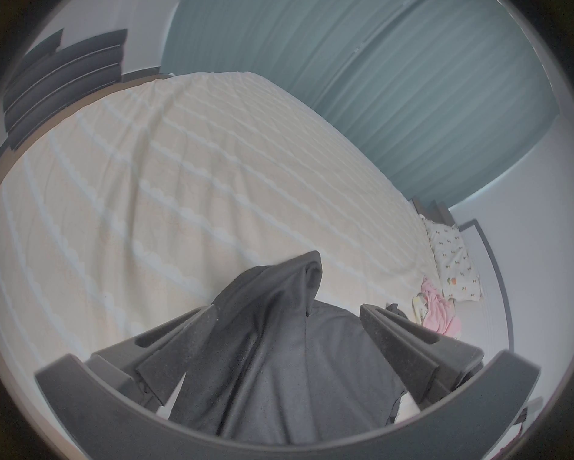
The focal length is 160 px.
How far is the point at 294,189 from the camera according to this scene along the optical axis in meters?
0.339

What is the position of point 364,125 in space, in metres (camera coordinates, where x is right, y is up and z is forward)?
(0.614, 0.828, 1.033)

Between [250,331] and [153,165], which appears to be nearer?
[250,331]

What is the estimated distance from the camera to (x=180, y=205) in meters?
0.193

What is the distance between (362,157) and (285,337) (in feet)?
3.222

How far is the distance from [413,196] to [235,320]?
1845 mm

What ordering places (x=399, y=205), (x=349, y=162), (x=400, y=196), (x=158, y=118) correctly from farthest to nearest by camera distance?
(x=400, y=196) → (x=399, y=205) → (x=349, y=162) → (x=158, y=118)

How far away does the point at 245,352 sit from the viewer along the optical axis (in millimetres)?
150

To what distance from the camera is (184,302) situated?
5.84 inches

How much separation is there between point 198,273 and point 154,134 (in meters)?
0.276

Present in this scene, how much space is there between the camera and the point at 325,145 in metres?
0.585

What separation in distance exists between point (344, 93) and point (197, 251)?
1.373 meters

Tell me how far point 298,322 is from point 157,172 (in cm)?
29.8

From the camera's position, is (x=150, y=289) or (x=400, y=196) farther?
(x=400, y=196)

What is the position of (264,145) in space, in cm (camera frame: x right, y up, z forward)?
(-5.6, 20.8, 35.9)

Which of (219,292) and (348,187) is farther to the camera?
(348,187)

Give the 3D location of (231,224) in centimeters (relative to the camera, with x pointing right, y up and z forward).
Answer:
(-8.2, 0.8, 22.3)

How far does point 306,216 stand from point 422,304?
0.502 metres

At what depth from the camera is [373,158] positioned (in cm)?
120.0

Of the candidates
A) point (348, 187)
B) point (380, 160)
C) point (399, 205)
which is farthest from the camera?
point (380, 160)

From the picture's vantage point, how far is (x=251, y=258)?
0.217 metres

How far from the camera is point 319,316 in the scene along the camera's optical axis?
22.5 centimetres

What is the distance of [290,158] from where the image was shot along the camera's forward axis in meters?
0.393
